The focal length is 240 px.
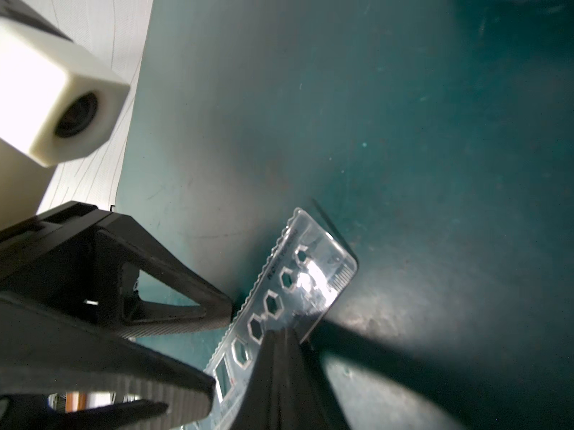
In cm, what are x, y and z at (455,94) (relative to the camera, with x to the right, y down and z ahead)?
(4.6, -3.1, 7.0)

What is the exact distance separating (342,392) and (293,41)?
0.140 m

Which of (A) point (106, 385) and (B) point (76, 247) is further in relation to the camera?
(B) point (76, 247)

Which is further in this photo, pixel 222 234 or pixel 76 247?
pixel 222 234

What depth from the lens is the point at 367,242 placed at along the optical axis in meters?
0.083

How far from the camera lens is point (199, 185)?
174mm

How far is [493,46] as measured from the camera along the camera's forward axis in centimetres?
6.5

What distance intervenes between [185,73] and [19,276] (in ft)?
0.689

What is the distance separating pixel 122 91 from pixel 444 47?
97 mm

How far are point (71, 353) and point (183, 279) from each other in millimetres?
53

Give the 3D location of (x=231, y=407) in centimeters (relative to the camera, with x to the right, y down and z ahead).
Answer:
(-2.9, 9.1, 12.1)

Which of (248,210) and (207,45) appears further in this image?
(207,45)

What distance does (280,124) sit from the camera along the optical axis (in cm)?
11.7

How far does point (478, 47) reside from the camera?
67 millimetres

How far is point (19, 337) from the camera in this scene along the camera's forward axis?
0.064m

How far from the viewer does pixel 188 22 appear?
242 millimetres

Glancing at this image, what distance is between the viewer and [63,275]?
0.096 meters

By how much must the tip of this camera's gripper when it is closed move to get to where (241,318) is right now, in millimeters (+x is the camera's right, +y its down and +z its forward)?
(-21, 1, 30)

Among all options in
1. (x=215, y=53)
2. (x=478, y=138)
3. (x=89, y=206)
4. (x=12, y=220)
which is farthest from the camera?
(x=215, y=53)

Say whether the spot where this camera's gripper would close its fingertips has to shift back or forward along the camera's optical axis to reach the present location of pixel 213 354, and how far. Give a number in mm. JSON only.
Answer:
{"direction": "forward", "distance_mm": 46}

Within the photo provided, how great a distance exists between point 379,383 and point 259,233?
2.87 inches

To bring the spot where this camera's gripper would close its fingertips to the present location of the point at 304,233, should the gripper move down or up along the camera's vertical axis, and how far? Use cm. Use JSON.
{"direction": "up", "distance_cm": 4.3}

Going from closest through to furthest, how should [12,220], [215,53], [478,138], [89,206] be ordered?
[478,138]
[12,220]
[89,206]
[215,53]

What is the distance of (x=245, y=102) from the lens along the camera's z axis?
0.458ft

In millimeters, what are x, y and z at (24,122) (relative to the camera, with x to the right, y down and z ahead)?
(-66, -22, 55)

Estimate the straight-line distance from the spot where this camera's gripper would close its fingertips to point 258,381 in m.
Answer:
0.028
